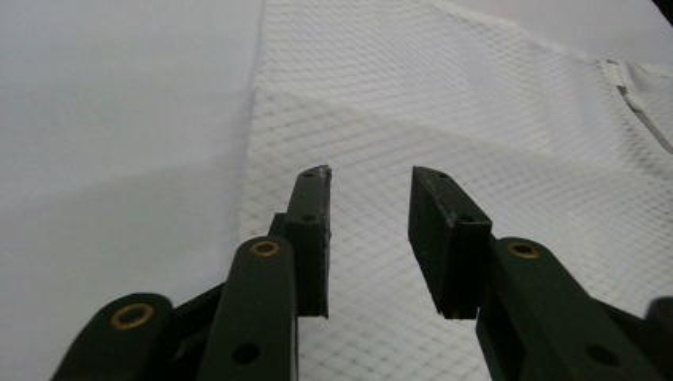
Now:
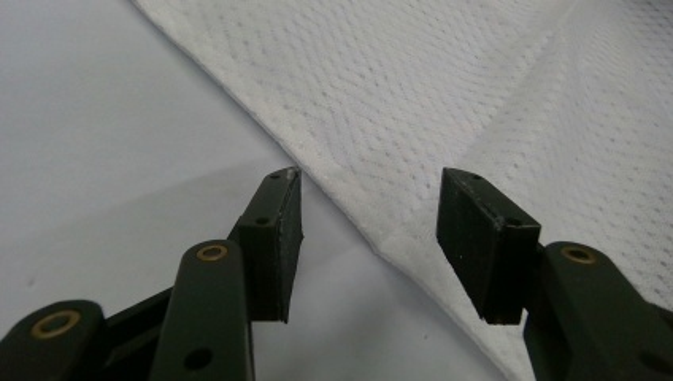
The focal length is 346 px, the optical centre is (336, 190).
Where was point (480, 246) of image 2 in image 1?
on the gripper
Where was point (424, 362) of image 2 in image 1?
out of view
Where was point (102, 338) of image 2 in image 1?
on the gripper
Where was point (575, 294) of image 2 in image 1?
on the gripper
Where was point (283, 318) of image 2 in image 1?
on the gripper
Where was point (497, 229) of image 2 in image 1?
on the gripper
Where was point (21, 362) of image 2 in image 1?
on the gripper
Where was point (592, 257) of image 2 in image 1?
on the gripper
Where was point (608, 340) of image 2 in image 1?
on the gripper
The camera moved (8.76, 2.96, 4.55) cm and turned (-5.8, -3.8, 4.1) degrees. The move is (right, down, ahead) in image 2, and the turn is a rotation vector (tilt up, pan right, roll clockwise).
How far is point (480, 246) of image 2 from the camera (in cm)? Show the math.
Same point in image 1: it moves with the camera, so can't triangulate
Depth: about 8.1 cm
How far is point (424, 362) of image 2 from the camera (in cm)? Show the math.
Same point in image 1: out of view, so can't triangulate
Depth: about 13.0 cm
